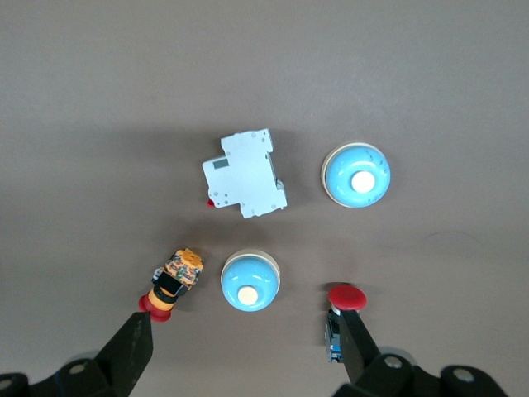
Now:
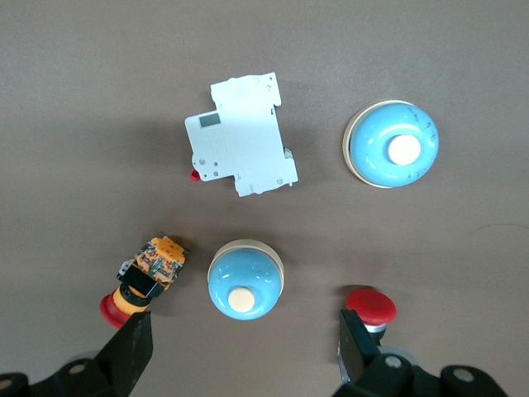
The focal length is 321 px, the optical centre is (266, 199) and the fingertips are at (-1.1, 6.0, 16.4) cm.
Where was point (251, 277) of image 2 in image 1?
[254, 278]
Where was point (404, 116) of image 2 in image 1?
[363, 157]
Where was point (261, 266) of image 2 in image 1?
[262, 270]
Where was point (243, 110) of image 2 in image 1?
[245, 156]
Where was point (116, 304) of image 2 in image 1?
[151, 302]
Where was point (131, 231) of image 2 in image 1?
[160, 243]
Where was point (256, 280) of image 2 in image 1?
[258, 281]
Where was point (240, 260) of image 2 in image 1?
[246, 266]
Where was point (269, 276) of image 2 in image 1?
[268, 277]
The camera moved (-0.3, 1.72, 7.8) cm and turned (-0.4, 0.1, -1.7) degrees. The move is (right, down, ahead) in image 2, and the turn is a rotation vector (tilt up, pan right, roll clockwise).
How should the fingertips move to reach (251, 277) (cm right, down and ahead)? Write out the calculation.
In image 1: (254, 278)
Lens distortion: small
Without the rotation = (254, 278) rotated by (0.4, -0.1, 1.7) degrees = (251, 275)
Disparity in y = 275 - 277 = -2 px, too small to triangulate
Depth ≈ 24.1 cm
Right of the camera = (x - centre x) * depth / focal length = (251 - 266) * 24.1 / 321 = -1.1 cm
Down from the camera = (y - centre y) * depth / focal length = (277 - 199) * 24.1 / 321 = 5.9 cm
From the fingertips = (right, down, depth) - fingertips = (-1.1, 5.9, 24.1) - (-1.1, 6.0, 16.4) = (0.0, -0.1, 7.7) cm
Would the fingertips close on that exact spot? no
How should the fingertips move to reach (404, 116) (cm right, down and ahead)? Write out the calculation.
In image 1: (363, 157)
Lens distortion: small
Without the rotation = (363, 157) rotated by (0.4, -0.1, 1.7) degrees = (364, 158)
Disparity in y = 158 - 116 = 42 px
Pixels from centre = 158 - 199 = -41 px
Depth = (focal length * move down - pixels from centre * move ahead) / disparity = (321 * 1.72 - (-41) * 7.8) / 42 = (552.12 - (-319.8)) / 42 = 871.92 / 42 = 20.8 cm
Right of the camera = (x - centre x) * depth / focal length = (404 - 266) * 20.8 / 321 = 8.9 cm
Down from the camera = (y - centre y) * depth / focal length = (116 - 199) * 20.8 / 321 = -5.4 cm
From the fingertips = (right, down, depth) - fingertips = (8.9, -5.4, 20.8) - (-1.1, 6.0, 16.4) = (10.0, -11.4, 4.4) cm
Would the fingertips close on that exact spot? no
